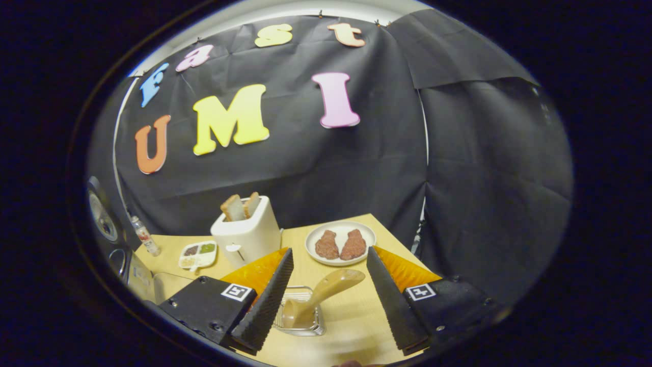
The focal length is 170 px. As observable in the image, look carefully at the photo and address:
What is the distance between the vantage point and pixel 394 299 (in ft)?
0.22

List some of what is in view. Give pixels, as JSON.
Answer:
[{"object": "clear wire chopstick holder", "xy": [299, 321]}]

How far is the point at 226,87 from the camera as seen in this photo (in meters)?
0.52

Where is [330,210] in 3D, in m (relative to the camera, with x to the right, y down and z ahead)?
(0.010, 0.123, 0.742)

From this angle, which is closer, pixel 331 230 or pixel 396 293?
pixel 396 293

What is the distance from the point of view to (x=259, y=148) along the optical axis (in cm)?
62.5

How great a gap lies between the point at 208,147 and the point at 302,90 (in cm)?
50.9

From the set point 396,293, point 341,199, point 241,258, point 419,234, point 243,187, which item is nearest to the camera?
point 396,293

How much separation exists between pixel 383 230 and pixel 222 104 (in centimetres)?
89.5

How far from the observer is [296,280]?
0.33m

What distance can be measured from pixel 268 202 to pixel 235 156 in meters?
0.32

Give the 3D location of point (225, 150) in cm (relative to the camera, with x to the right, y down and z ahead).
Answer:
(-44.3, -17.9, 59.5)

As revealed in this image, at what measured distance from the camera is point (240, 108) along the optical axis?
57.2cm

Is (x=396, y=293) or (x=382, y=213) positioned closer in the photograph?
(x=396, y=293)

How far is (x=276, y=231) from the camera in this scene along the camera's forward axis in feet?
1.63

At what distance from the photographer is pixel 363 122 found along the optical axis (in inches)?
26.41

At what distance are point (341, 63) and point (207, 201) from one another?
97.8 cm

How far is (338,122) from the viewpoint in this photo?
65.0cm
